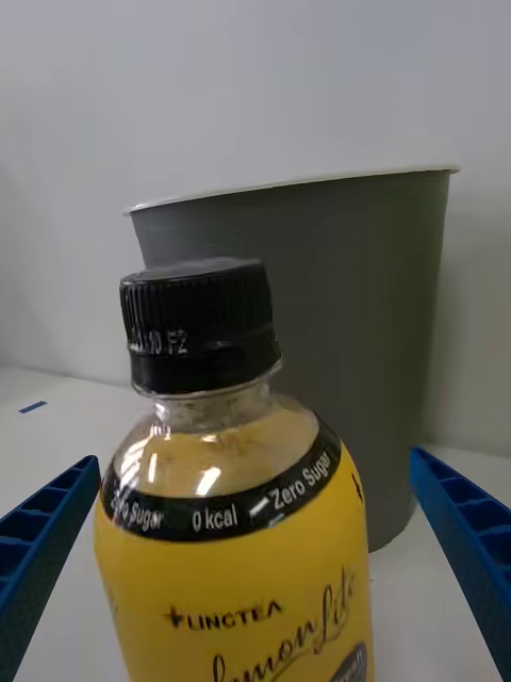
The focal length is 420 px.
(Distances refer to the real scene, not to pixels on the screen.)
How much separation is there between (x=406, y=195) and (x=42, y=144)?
1.639ft

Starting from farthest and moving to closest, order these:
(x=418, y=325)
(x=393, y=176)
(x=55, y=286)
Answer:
1. (x=55, y=286)
2. (x=418, y=325)
3. (x=393, y=176)

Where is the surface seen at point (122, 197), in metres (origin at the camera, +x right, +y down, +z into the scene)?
(-0.152, -0.168, 0.483)

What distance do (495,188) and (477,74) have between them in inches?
2.98

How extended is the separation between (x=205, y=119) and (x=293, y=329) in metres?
0.281

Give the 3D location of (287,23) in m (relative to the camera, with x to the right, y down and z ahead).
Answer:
(0.027, -0.252, 0.327)

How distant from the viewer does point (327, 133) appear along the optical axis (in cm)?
34.2

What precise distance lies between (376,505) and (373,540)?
26 mm

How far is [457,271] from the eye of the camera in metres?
0.328

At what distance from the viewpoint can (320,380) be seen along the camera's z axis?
0.224 meters

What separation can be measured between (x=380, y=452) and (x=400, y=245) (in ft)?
0.402

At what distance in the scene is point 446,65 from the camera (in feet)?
0.933

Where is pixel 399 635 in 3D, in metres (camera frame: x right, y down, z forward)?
(0.075, 0.152, 0.214)

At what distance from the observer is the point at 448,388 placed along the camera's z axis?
363 mm

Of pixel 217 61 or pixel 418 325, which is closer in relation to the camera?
pixel 418 325

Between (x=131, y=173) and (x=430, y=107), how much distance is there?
0.312 m

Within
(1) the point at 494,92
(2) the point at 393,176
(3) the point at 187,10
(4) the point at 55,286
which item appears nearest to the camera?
(2) the point at 393,176

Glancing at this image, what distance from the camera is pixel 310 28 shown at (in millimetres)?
320

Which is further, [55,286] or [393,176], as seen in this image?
[55,286]

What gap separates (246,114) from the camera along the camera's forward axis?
371mm

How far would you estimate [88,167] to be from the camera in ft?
1.621

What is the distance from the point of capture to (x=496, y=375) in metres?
0.338

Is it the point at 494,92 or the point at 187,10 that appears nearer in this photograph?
the point at 494,92
